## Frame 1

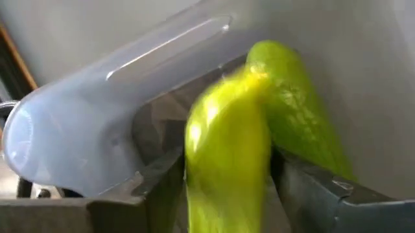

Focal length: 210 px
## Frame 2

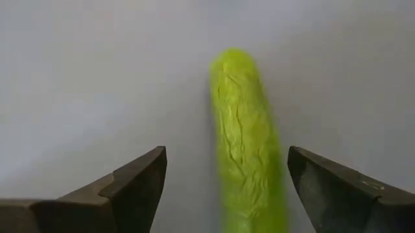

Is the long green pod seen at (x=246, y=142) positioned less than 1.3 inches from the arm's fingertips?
Yes.
